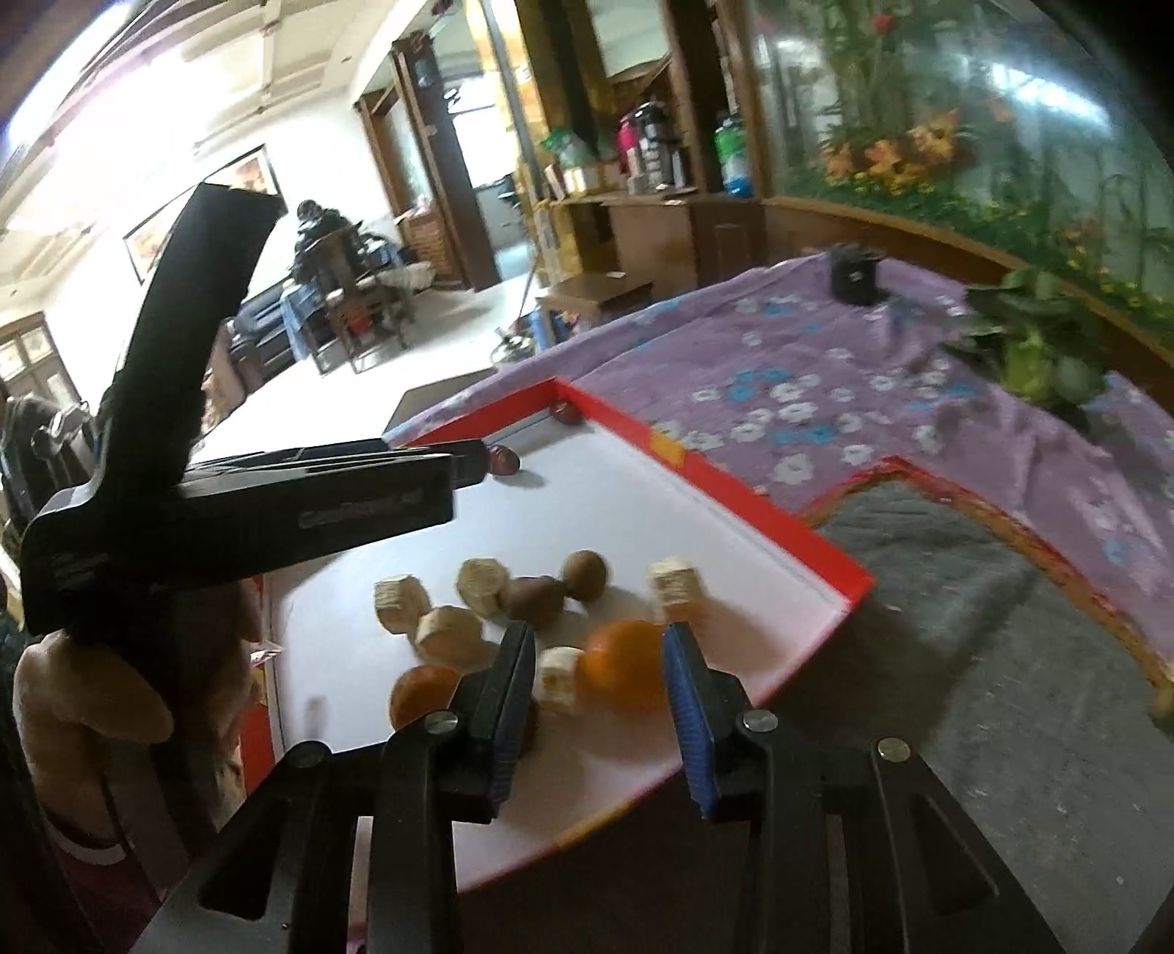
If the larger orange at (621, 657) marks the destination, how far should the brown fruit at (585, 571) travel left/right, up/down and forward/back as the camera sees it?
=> 13 millimetres to the right, 26 millimetres down and 40 millimetres back.
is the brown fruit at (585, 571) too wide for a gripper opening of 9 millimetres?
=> Yep.
